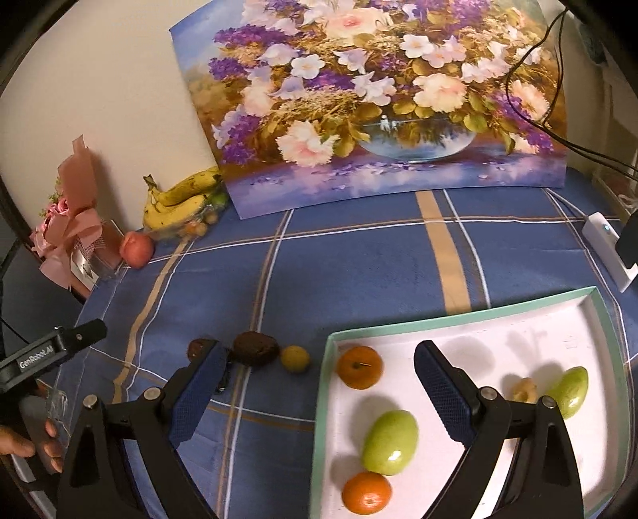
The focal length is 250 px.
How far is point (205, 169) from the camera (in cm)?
43.1
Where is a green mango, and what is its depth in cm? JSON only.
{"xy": [391, 442], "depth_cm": 12.4}
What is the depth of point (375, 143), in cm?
28.9
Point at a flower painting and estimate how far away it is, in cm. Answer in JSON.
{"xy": [379, 100], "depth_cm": 24.9}
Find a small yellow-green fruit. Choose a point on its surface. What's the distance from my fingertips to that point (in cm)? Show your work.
Where the fingertips would meet: pixel (319, 341), depth ≈ 12.9 cm
Small yellow-green fruit: pixel (295, 359), depth ≈ 20.2 cm
Ahead = object depth − fingertip depth = 20.2 − 12.9 = 7.3 cm
Right of the fingertips ≈ -2.1 cm
Down from the fingertips ≈ 3.7 cm
Total distance = √(ahead² + right² + down²) = √(7.3² + (-2.1)² + 3.7²) = 8.4 cm
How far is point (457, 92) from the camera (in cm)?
21.3
